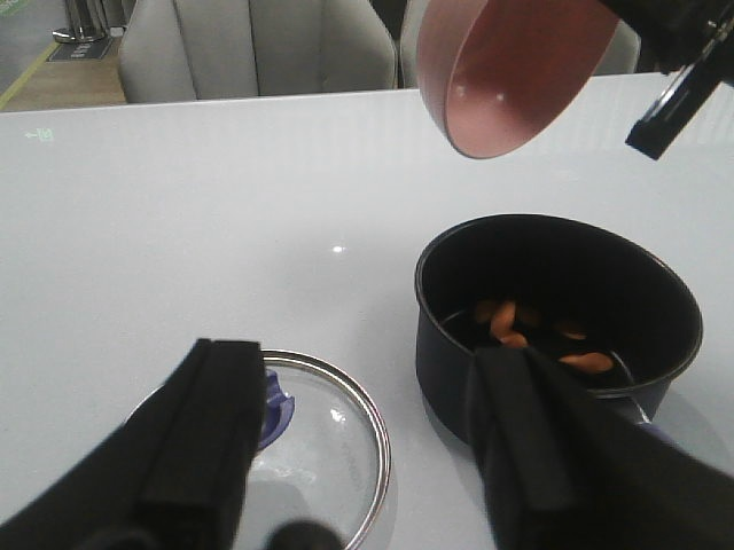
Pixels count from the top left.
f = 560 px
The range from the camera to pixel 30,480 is 34 cm.
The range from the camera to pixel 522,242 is 42 cm.
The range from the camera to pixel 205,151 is 69 cm.
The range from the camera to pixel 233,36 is 104 cm.
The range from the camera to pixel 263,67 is 109 cm.
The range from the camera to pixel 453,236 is 41 cm.
